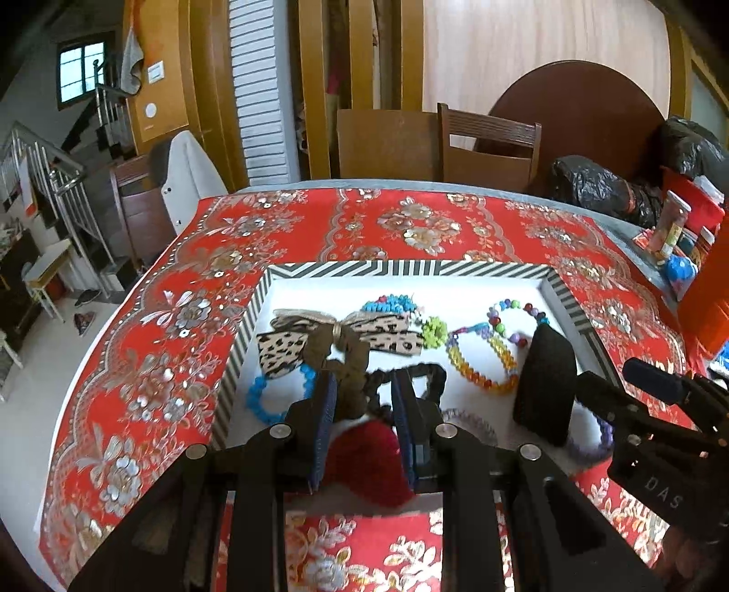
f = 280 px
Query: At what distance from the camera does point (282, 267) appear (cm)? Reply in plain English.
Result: Point (282, 267) lies at roughly 28.1 centimetres from the camera.
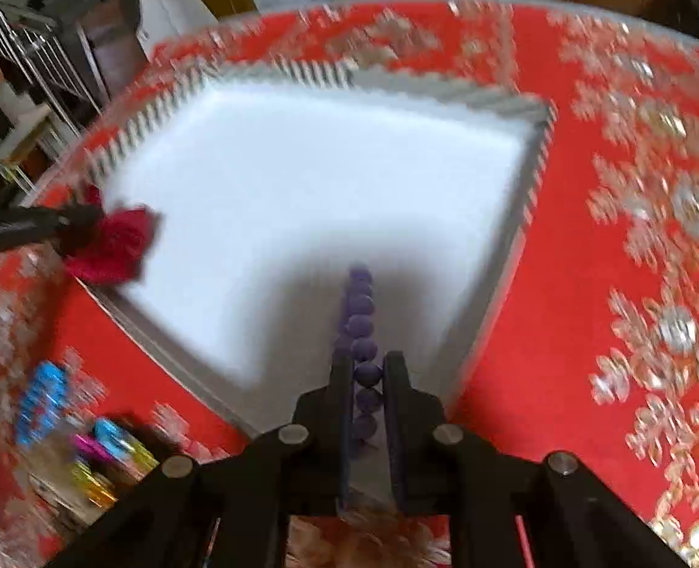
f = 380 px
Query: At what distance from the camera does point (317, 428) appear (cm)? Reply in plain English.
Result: Point (317, 428) lies at roughly 8.3 centimetres from the camera.
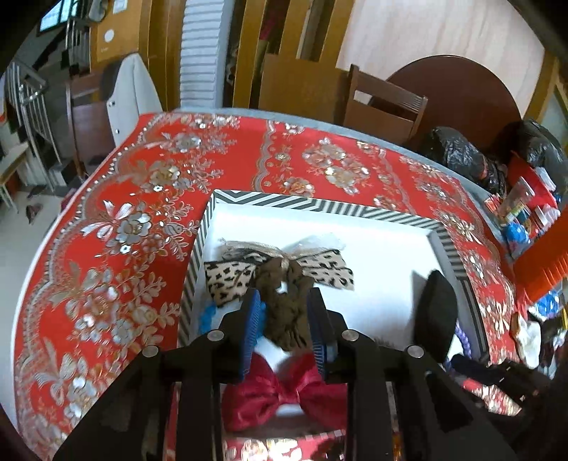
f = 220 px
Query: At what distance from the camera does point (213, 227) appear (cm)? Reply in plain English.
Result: Point (213, 227) lies at roughly 22.5 centimetres from the camera.
